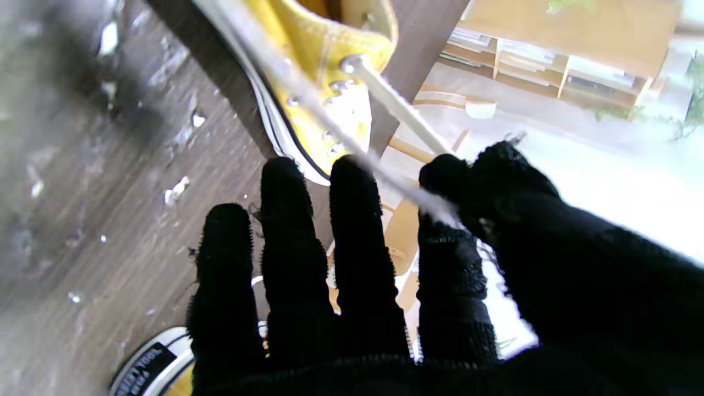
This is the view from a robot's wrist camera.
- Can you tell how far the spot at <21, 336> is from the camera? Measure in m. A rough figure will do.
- 0.12m
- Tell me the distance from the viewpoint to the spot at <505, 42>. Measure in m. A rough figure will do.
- 0.47m
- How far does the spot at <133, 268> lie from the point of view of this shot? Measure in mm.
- 154mm
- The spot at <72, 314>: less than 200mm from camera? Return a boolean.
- true
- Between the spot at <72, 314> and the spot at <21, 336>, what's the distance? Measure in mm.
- 18mm
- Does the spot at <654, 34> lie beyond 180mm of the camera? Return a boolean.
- true
